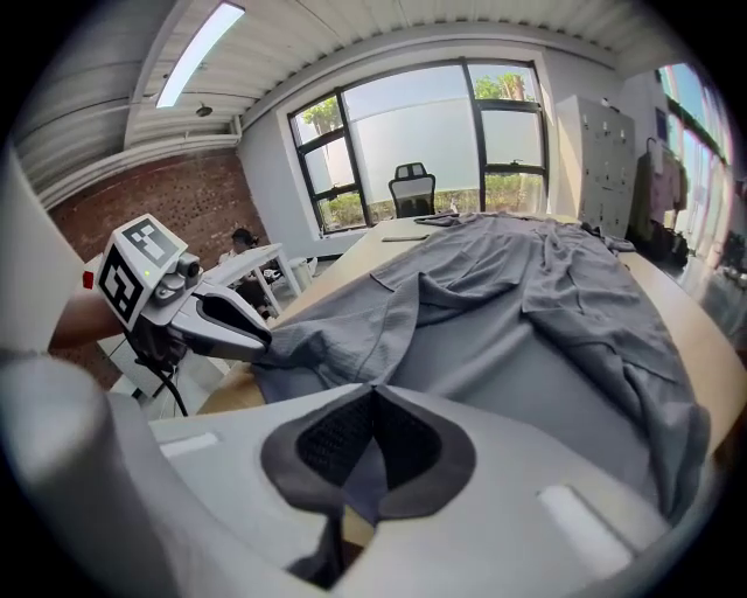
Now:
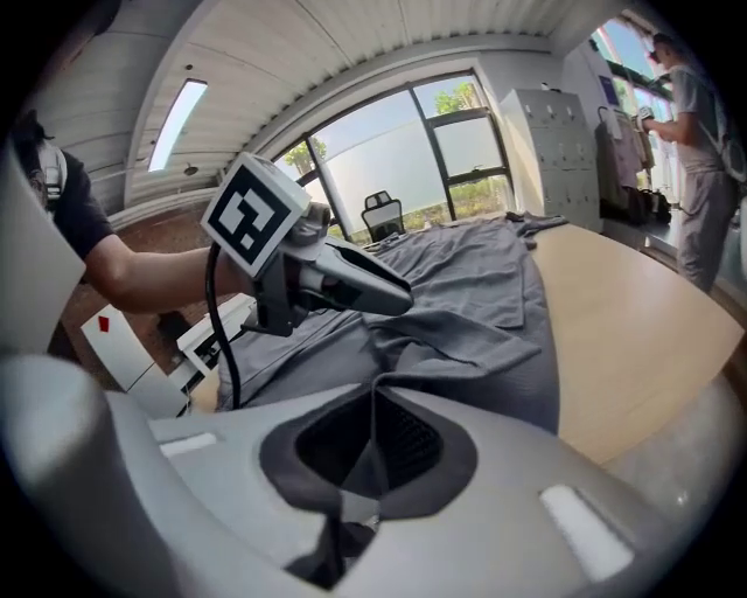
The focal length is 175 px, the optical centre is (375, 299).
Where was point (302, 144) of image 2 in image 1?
[332, 99]
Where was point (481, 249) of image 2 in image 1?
[585, 258]
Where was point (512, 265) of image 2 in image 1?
[632, 289]
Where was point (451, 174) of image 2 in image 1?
[489, 161]
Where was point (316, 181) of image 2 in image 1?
[340, 141]
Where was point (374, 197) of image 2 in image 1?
[406, 168]
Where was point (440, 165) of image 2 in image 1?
[480, 149]
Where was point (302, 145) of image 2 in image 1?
[332, 100]
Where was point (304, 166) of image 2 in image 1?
[329, 122]
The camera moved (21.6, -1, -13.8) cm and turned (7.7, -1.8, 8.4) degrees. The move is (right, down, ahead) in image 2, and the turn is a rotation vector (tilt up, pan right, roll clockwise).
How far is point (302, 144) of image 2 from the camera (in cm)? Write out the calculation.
Same point in image 1: (332, 99)
Lens distortion: too large to triangulate
Estimated depth ~ 216.0 cm
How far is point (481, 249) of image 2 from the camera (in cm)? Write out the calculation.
Same point in image 1: (585, 258)
Lens distortion: too large to triangulate
Estimated depth ~ 37.7 cm
